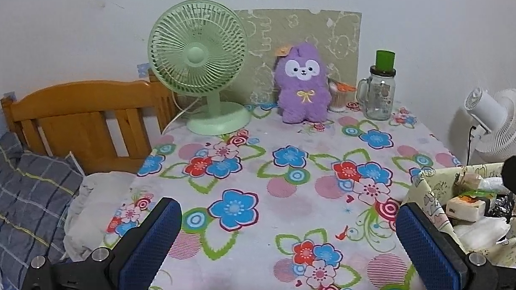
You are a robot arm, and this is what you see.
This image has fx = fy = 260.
Query: When you look at this photo, can you tell me which of the two, the green desk fan at (200,61) or the green lid at (384,60), is positioned farther away from the camera that took it?
Result: green lid
Query: i need the depth for the small cup at (338,97)
(in m) Round it. Digits only.
Result: 0.72
Query: With the gripper opened to 0.18 m, will the purple plush toy at (303,85) fit between the fingers?
Result: yes
Query: Depth estimate for the purple plush toy at (303,85), please. (in m) Round it. Digits only.
Result: 0.65
